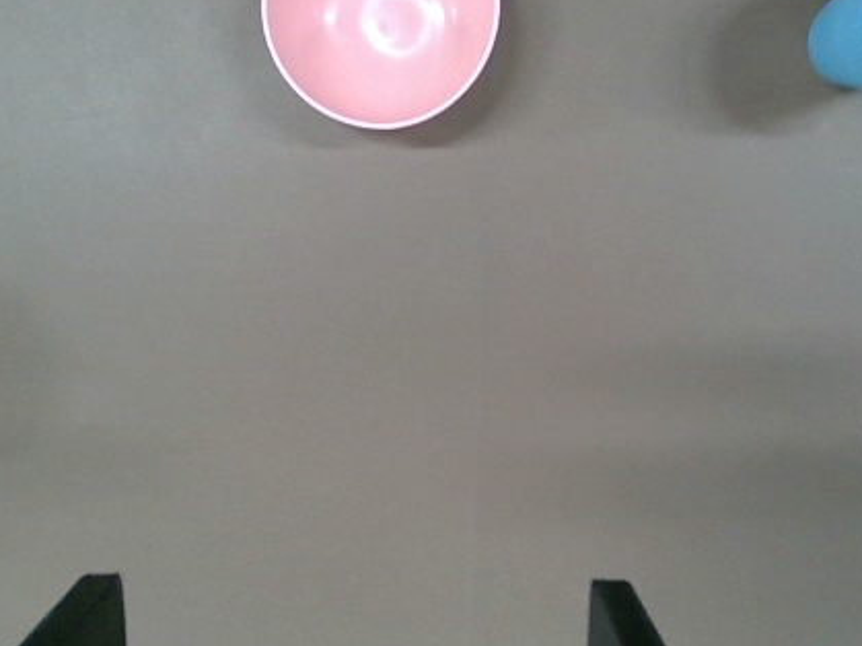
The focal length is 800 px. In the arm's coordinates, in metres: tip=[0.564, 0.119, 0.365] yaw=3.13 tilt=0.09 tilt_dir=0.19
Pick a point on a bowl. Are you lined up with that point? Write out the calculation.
Bowl: at (381, 5)
Spot straight below the gripper: (441, 324)
Gap right in the image ~ -0.035 m
Gap up in the image ~ 0.201 m
Image right, in the arm's axes = (cos(yaw), sin(yaw)) = (cos(3.13), sin(3.13)) = (-1.000, 0.012)
Image up, in the arm's axes = (-sin(yaw), cos(yaw)) = (-0.012, -1.000)
Move = gap right * image right + gap up * image up = -0.035 * (-1.000, 0.012) + 0.201 * (-0.012, -1.000) = (0.033, -0.201) m
Target = tip + move = (0.564, 0.119) + (0.033, -0.201) = (0.597, -0.082) m
Length of the move = sqrt(0.033**2 + (-0.201)**2) = 0.204 m
Lined up (within 0.02 m)? 0.204 >= 0.02, so no
